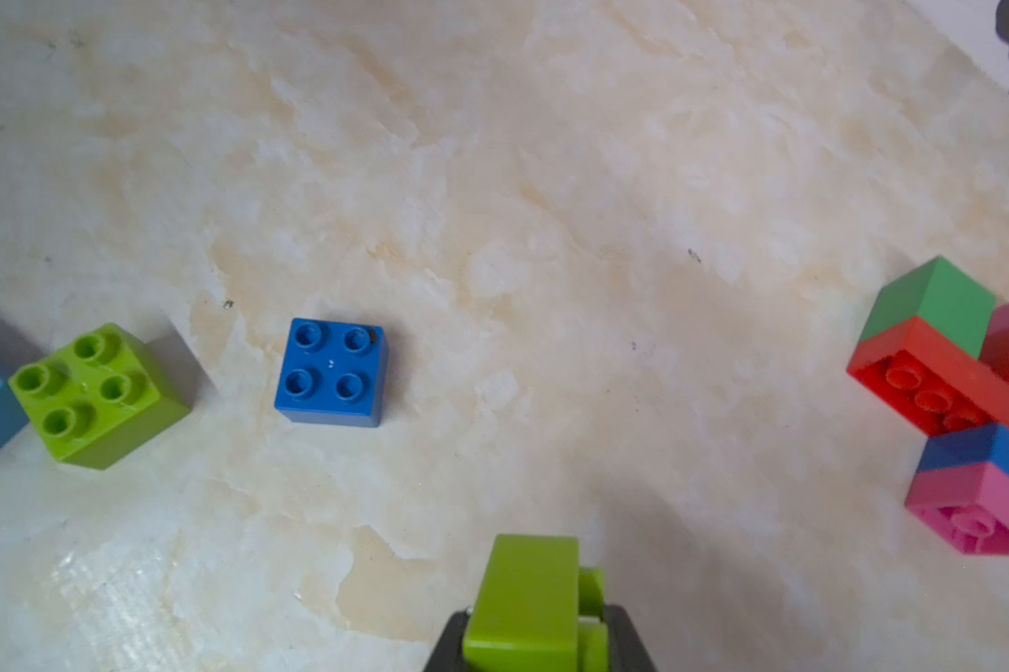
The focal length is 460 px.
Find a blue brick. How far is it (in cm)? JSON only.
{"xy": [333, 365], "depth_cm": 16.3}
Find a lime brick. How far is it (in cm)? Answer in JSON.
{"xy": [100, 400], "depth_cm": 14.8}
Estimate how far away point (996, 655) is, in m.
0.193
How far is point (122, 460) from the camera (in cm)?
16.1
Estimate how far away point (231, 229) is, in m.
0.192
